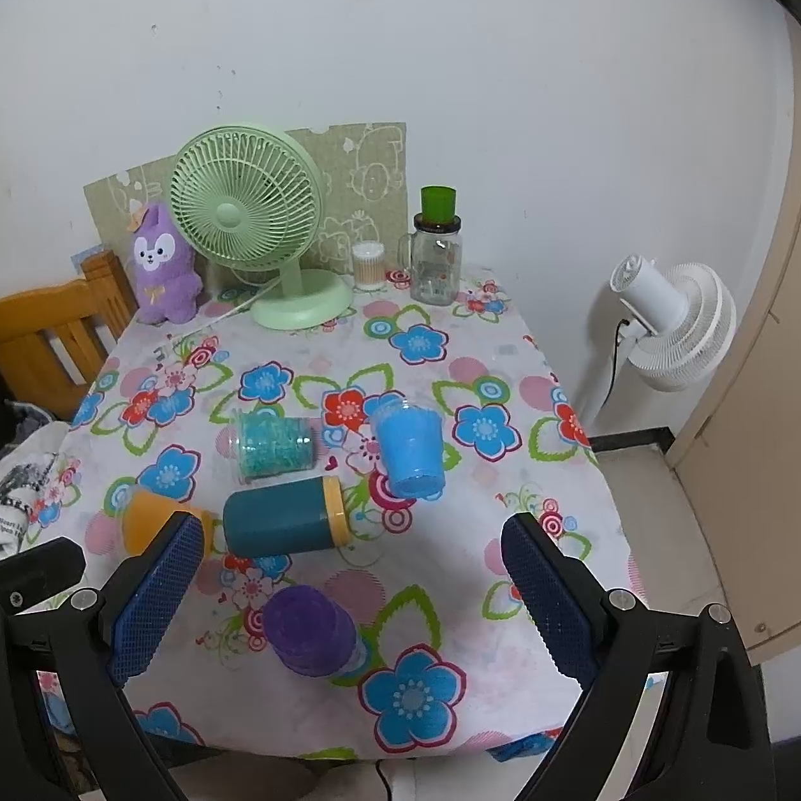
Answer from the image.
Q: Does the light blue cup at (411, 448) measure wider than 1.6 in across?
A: yes
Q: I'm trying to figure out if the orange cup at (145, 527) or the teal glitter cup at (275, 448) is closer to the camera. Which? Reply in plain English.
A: The orange cup is nearer the lens.
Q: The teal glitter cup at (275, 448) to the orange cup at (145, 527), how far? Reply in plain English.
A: roughly 5.8 in
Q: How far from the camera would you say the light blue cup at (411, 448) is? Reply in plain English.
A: Estimated at 14.0 in.
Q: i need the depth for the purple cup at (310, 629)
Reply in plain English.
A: Estimated at 9.0 in.
